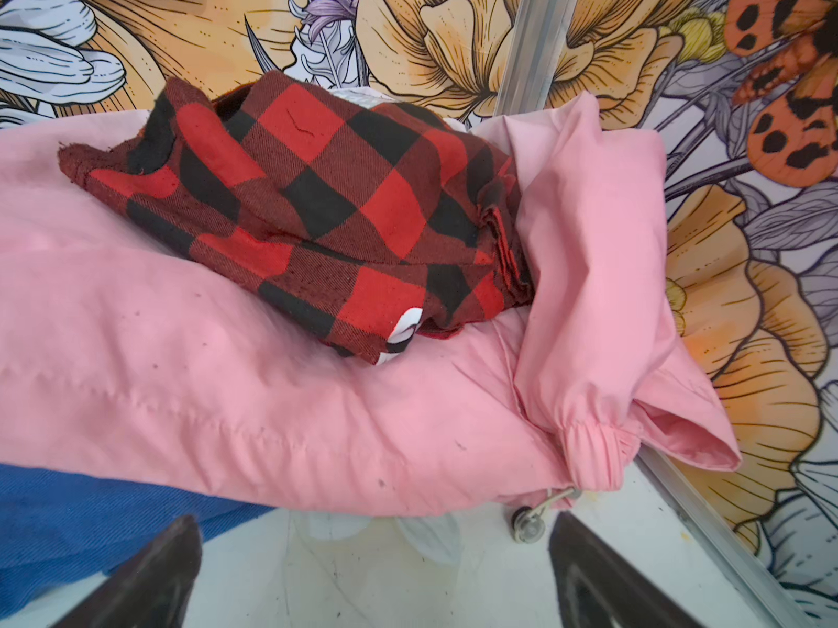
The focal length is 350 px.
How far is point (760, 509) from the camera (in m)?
0.231
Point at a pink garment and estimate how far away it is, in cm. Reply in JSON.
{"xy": [75, 351], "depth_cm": 11.4}
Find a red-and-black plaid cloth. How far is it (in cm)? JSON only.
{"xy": [348, 208], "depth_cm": 18.8}
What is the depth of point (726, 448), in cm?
21.9
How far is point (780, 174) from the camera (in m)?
0.210
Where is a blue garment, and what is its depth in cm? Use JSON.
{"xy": [23, 530], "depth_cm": 15.2}
